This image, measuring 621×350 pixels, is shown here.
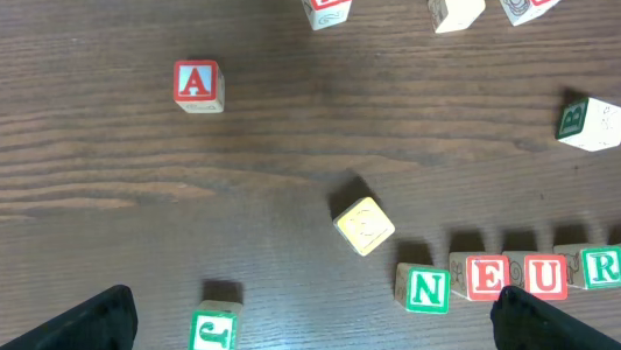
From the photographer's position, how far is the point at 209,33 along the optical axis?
0.301 meters

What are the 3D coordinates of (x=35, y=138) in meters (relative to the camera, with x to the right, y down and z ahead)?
(-0.210, -0.028, 0.286)

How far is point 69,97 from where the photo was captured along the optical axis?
11.43 inches

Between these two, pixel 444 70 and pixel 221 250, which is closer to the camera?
pixel 221 250

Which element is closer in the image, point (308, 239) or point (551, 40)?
point (308, 239)

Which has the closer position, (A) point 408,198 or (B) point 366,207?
(B) point 366,207

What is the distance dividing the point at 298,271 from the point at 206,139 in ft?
0.402

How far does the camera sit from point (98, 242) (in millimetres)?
280

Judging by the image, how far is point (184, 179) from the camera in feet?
0.945

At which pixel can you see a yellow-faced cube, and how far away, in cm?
[364, 225], 26.0 cm

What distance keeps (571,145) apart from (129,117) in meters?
0.353

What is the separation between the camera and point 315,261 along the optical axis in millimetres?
286

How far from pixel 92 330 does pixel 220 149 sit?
219 mm

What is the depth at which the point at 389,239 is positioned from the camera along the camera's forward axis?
0.953 feet

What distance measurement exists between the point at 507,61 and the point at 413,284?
199 millimetres

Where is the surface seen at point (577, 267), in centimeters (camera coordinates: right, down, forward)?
(18.9, 6.6, 26.5)

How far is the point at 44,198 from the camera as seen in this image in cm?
28.2

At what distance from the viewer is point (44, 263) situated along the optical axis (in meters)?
0.277

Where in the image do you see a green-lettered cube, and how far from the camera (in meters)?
(213,334), 0.248 meters
